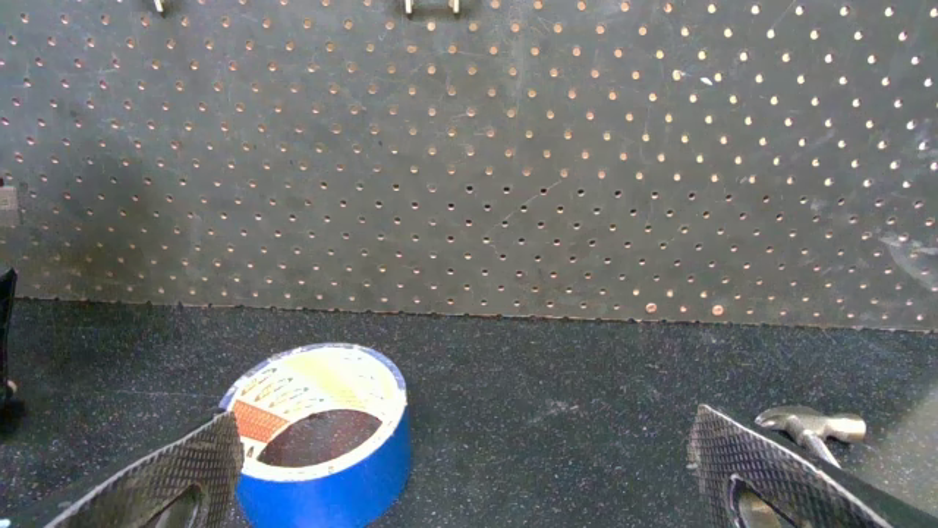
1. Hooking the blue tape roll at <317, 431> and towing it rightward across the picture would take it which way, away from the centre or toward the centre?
toward the centre
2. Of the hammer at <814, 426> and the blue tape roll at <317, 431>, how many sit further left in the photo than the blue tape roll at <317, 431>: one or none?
none
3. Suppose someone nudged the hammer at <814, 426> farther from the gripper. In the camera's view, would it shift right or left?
right
